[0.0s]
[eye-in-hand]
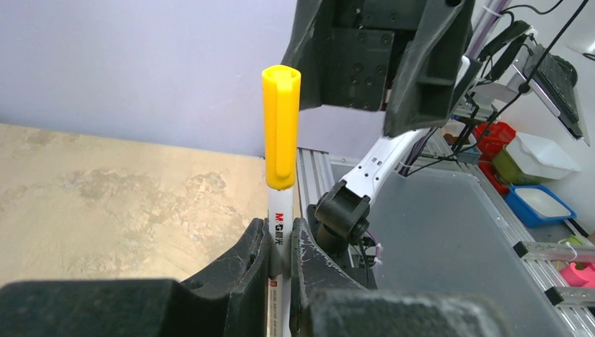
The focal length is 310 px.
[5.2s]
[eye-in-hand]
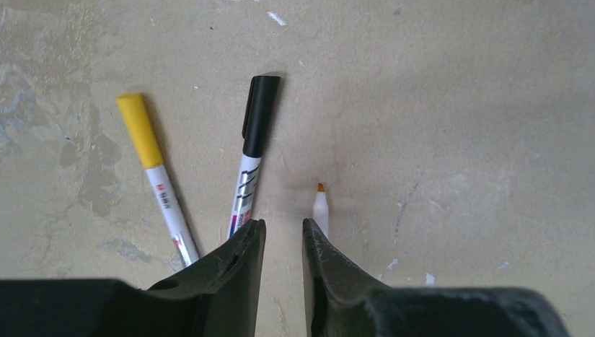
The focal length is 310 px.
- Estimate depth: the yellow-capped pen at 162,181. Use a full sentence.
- The estimated depth of the yellow-capped pen at 162,181 from the camera is 7.2 inches.
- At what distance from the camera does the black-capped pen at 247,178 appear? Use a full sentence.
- Along the camera's viewing axis, the black-capped pen at 247,178 is 6.5 inches out.
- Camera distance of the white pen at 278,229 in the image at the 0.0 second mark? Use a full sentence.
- The distance between the lens and the white pen at 278,229 in the image at the 0.0 second mark is 4.7 inches.
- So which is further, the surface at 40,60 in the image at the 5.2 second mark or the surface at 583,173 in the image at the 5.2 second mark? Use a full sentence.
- Between the surface at 583,173 in the image at the 5.2 second mark and the surface at 40,60 in the image at the 5.2 second mark, the one that lies farther from the camera is the surface at 40,60 in the image at the 5.2 second mark.
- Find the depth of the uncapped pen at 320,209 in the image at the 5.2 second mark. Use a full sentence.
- The picture puts the uncapped pen at 320,209 in the image at the 5.2 second mark at a depth of 6.5 inches.
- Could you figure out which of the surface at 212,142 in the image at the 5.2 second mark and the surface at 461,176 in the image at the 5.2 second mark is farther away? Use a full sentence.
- From the camera's viewpoint, the farther of the surface at 212,142 in the image at the 5.2 second mark and the surface at 461,176 in the image at the 5.2 second mark is the surface at 212,142 in the image at the 5.2 second mark.
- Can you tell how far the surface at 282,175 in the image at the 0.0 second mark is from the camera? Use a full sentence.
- From the look of it, the surface at 282,175 in the image at the 0.0 second mark is 4.3 inches from the camera.
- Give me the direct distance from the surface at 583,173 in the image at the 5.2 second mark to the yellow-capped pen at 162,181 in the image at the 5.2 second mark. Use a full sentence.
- The direct distance between the surface at 583,173 in the image at the 5.2 second mark and the yellow-capped pen at 162,181 in the image at the 5.2 second mark works out to 8.4 inches.
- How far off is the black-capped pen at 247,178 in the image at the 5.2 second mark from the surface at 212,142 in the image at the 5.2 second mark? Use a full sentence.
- The surface at 212,142 in the image at the 5.2 second mark and the black-capped pen at 247,178 in the image at the 5.2 second mark sit about 1.2 inches from each other.
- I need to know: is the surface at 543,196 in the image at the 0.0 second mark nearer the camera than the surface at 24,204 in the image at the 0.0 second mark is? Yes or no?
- no
